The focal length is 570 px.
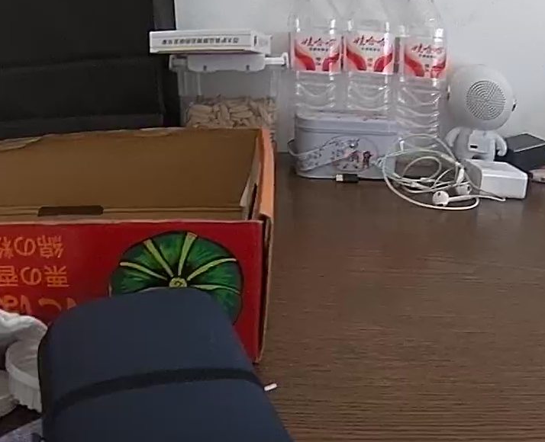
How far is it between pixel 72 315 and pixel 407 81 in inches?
21.10

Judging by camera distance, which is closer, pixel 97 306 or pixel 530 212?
pixel 97 306

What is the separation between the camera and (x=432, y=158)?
2.096ft

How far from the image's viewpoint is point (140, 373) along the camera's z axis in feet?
0.534

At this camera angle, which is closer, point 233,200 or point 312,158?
point 233,200

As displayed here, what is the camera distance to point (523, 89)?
0.682 meters

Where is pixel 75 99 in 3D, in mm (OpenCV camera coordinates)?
(-209, -139, 589)

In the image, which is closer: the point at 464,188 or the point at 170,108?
the point at 464,188

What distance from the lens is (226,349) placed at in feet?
0.600

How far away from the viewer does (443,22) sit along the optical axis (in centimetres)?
65.9

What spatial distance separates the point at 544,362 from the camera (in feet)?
0.880

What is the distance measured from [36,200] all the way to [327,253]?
0.826ft

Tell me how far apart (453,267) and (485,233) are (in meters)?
0.089

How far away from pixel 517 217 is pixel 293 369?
337mm

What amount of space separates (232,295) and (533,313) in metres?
0.197

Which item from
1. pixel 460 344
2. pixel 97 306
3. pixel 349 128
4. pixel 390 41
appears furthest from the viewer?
pixel 390 41

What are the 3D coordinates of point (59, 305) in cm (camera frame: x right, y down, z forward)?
(-9.6, 3.7, 24.4)

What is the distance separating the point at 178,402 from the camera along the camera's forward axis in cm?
15.2

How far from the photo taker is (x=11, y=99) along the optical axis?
1.933ft

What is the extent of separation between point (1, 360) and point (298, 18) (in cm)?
54.8

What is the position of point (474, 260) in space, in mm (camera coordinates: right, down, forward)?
(147, 24, 395)

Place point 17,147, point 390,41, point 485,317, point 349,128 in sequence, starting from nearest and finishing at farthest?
point 485,317
point 17,147
point 349,128
point 390,41

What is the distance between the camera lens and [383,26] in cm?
62.7
